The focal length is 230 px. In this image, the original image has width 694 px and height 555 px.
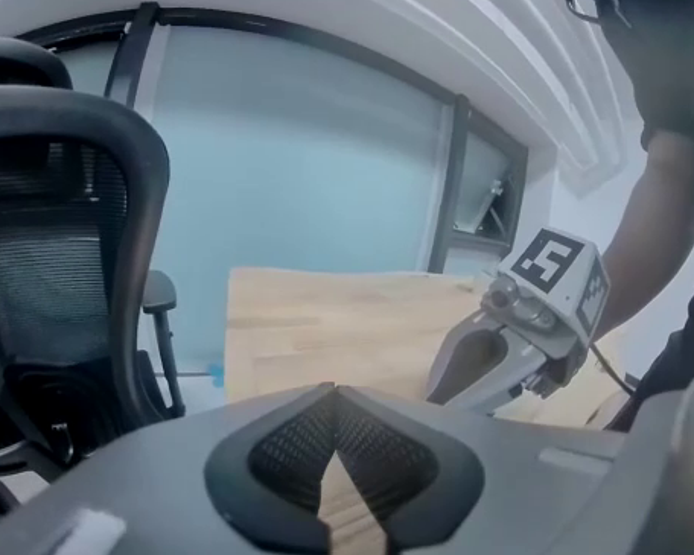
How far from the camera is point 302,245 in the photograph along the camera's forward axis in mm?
1112

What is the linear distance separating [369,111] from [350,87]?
0.155 meters

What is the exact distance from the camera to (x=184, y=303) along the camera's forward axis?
0.932 meters

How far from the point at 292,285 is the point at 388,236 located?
87.5 cm

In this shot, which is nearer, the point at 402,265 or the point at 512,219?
the point at 402,265

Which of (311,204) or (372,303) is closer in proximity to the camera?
(372,303)

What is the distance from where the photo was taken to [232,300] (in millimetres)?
434

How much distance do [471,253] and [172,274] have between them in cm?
192.4

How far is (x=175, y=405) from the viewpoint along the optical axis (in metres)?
0.490

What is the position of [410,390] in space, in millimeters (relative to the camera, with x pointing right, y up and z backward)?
(81, -143, -270)

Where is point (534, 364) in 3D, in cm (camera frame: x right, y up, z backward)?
(14.9, -6.8, -14.8)

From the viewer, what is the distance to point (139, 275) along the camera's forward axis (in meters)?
0.184

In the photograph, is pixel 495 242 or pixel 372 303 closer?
pixel 372 303

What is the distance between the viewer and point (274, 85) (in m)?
0.812

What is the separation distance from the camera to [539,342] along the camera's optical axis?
156 mm

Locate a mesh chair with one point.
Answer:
(46, 195)

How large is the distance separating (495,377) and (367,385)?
15.2 cm

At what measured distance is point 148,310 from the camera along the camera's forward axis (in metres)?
0.379
